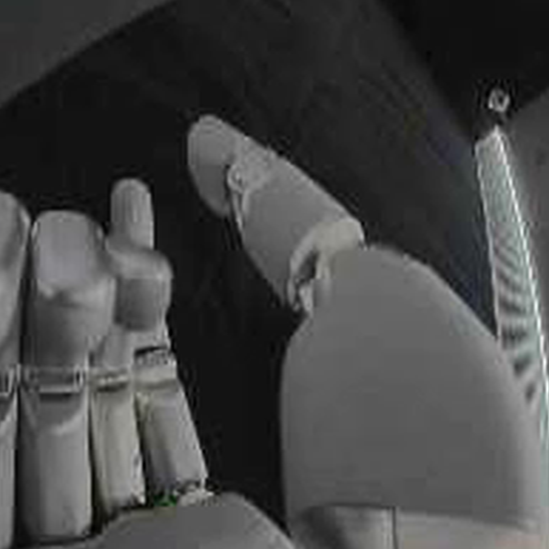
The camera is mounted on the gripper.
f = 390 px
Prompt: Please report the distance between the lens and pixel 135,81. (Unit: centimetres)
Response: 70.0

Prompt: how far is it pixel 359,174 to pixel 248,66
(Unit: centimetres)
Response: 46.3

Prompt: Quick one: pixel 359,174 nearer the lens than pixel 368,64?
Response: yes

Prompt: Check whether pixel 135,140 lies at a greater depth than pixel 200,29.
Response: no

Prompt: Is it pixel 217,408 or pixel 248,66 that's farther from the camera?
Response: pixel 248,66

Prompt: I'd like to know the distance between pixel 217,408 and pixel 368,64. (Unit: centimetres)
Response: 156.0

Prompt: how far between pixel 135,81 and pixel 135,140
(Unit: centimetres)
Response: 12.7

